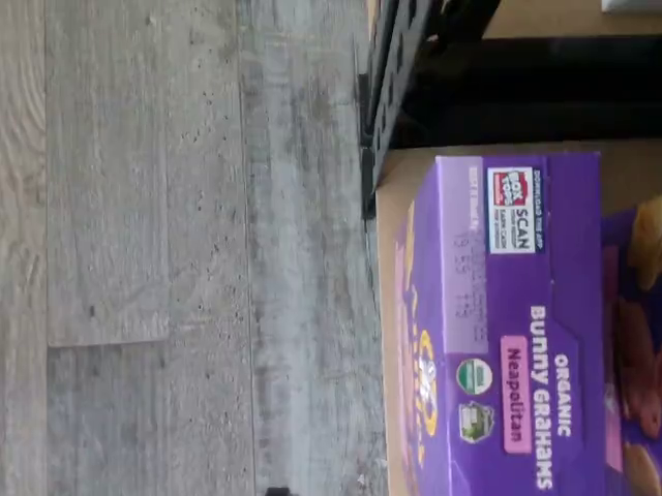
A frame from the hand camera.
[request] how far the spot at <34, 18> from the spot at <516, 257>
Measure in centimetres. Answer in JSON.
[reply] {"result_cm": 43.6}
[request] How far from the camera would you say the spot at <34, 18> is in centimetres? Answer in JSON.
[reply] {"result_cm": 46.3}
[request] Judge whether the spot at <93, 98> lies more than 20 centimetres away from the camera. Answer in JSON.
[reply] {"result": true}
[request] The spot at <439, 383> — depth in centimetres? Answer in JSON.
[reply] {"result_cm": 18.3}
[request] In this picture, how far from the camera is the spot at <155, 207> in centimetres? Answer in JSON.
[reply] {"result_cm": 45.1}
